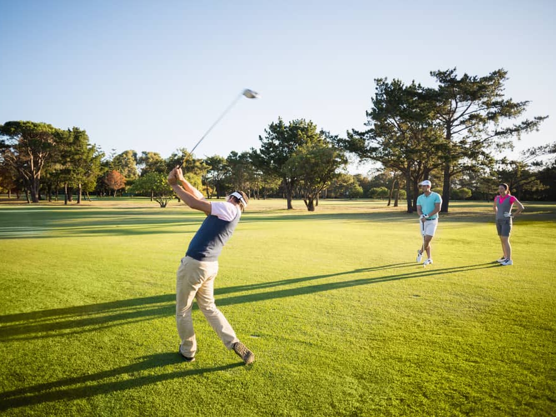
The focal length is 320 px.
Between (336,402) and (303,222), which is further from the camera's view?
(303,222)

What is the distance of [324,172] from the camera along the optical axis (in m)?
45.7

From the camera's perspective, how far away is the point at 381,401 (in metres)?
3.33

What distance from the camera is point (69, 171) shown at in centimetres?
5510

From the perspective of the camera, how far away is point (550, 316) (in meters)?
5.64

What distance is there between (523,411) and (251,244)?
36.1 feet

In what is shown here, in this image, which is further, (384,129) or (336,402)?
(384,129)

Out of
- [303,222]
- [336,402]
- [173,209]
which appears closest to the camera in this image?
[336,402]

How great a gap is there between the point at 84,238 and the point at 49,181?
2454 inches

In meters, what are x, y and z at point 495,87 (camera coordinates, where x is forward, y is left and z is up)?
(35.87, -23.58, 13.14)

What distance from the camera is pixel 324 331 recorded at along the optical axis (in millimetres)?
4947

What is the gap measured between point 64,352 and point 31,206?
5539 centimetres

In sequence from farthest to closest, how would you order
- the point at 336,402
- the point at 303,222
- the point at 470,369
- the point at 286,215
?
the point at 286,215 → the point at 303,222 → the point at 470,369 → the point at 336,402

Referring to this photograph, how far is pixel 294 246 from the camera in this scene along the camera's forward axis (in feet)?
43.7

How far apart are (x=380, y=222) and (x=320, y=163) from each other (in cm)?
1790

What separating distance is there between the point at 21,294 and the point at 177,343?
14.5 feet

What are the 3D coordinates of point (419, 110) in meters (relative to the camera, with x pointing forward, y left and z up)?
(35.88, -15.50, 10.80)

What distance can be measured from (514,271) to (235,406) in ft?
29.4

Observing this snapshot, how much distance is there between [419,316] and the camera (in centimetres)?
565

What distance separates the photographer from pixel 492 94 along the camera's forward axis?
36214 mm

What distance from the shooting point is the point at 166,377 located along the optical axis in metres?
3.62

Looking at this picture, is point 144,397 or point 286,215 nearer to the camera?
point 144,397

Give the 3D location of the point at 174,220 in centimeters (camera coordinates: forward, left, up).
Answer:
(2747, 904, -103)
